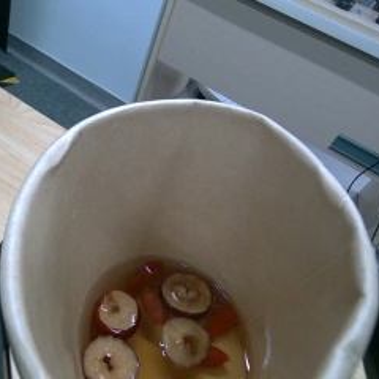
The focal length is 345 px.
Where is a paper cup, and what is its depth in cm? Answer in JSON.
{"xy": [187, 190], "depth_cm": 12.0}
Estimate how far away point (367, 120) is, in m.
1.145
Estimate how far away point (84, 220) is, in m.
0.099
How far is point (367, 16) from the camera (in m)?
1.170
